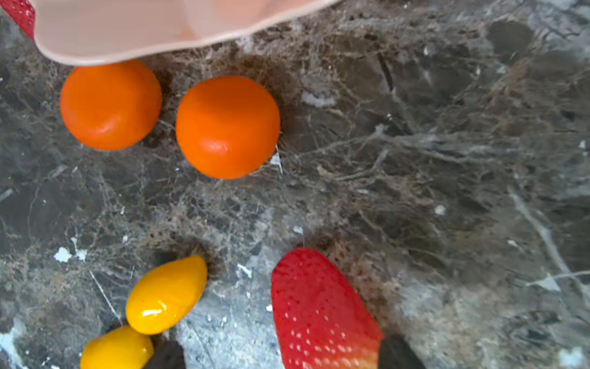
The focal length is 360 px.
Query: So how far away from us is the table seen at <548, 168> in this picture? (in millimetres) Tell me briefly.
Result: Close to 144 mm.
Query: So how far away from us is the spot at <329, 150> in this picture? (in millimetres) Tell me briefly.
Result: 162 mm from the camera.
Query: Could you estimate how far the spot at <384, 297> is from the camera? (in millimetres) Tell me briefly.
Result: Roughly 159 mm from the viewpoint.
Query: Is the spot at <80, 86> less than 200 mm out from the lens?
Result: Yes
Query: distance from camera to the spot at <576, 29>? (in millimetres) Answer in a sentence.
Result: It's 139 mm away.
